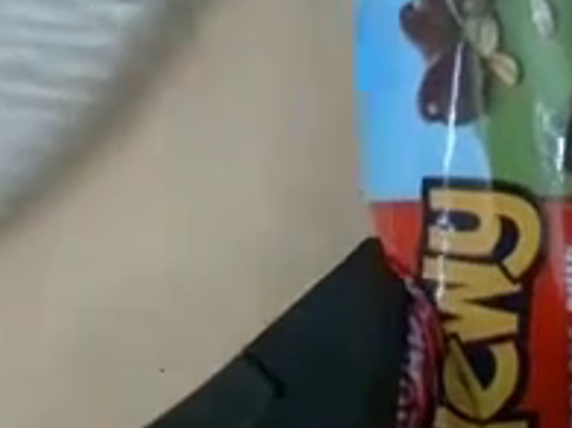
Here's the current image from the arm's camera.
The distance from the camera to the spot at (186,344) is 5.2in.
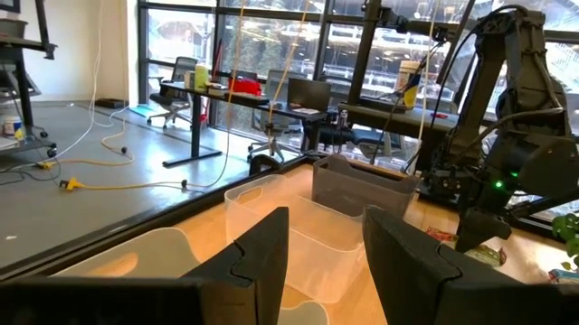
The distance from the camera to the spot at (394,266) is 3.0in.
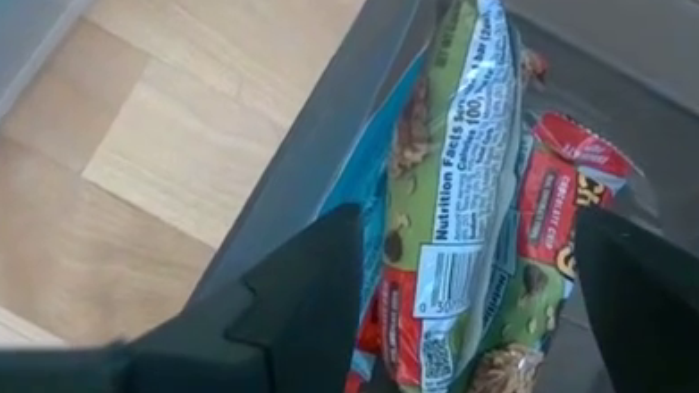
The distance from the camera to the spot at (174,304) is 7.8in.
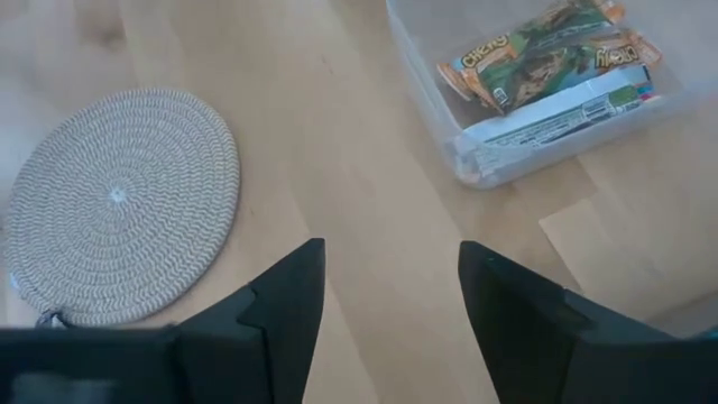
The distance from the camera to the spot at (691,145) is 9.4in.
